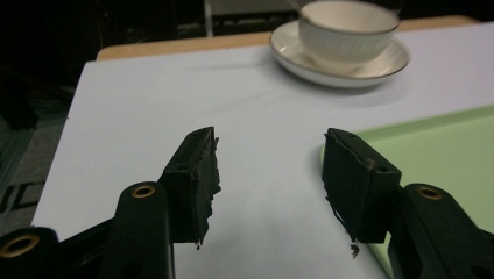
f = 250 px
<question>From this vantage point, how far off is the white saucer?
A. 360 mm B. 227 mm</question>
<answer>A.</answer>
